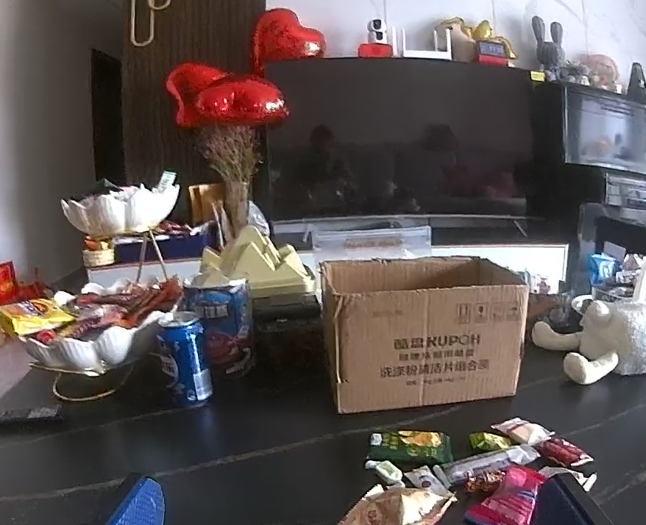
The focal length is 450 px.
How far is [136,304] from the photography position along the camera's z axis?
2.046ft

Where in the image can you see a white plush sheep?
[636, 337]

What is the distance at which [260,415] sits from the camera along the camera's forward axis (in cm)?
52.3

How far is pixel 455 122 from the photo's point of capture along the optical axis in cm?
186.0

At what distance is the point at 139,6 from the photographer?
1.718m

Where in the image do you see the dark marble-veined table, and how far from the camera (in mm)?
(209, 510), 356 mm

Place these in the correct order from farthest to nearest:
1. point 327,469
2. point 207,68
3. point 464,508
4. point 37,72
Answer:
1. point 37,72
2. point 207,68
3. point 327,469
4. point 464,508

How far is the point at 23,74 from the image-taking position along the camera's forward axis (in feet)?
8.110

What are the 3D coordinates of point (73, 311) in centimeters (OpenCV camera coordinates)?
(-38.1, 5.9, 61.3)

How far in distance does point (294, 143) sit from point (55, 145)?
231.4 centimetres

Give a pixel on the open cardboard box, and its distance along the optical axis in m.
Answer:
[422, 330], 0.490 m

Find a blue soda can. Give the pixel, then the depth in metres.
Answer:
(185, 361), 0.529 metres

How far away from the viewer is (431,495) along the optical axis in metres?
0.323

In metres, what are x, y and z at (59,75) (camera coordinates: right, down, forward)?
(-2.083, -1.595, 2.969)

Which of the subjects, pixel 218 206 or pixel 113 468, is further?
pixel 218 206

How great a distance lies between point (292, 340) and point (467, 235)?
136.8cm

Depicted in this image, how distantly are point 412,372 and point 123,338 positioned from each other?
36.1 centimetres

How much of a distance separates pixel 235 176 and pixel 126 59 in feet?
2.662

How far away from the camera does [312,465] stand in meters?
0.420

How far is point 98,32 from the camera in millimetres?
3520

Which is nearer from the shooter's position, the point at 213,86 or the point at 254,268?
the point at 254,268
